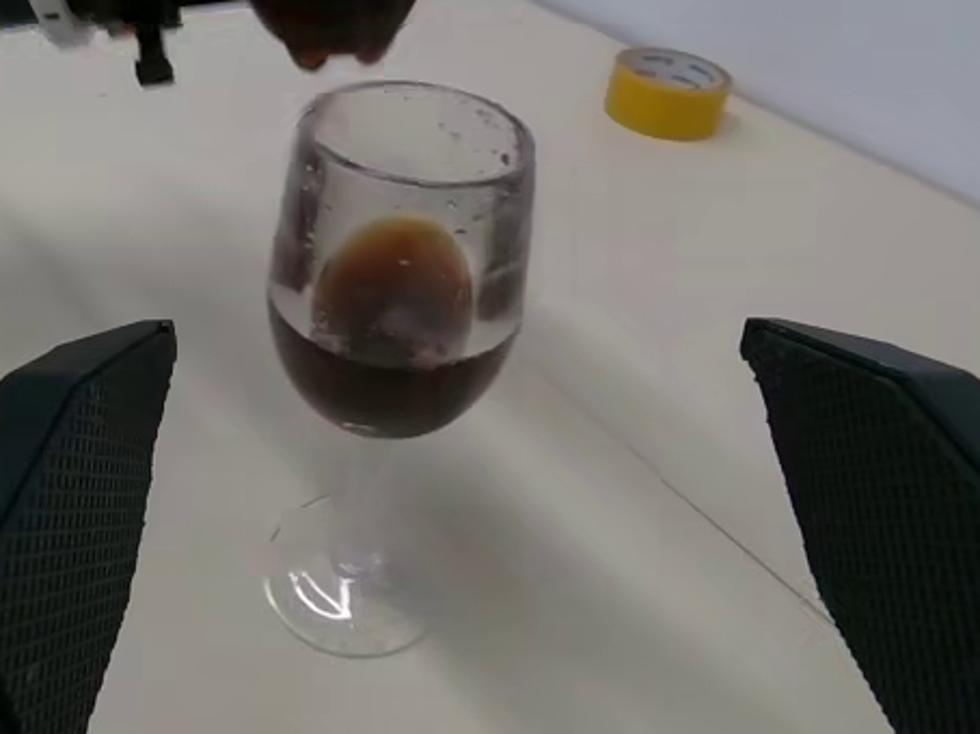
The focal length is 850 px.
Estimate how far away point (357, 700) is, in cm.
27.1
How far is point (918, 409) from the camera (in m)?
0.073
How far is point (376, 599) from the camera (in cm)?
29.8
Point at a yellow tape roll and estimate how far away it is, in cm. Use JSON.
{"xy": [665, 93], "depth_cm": 59.2}
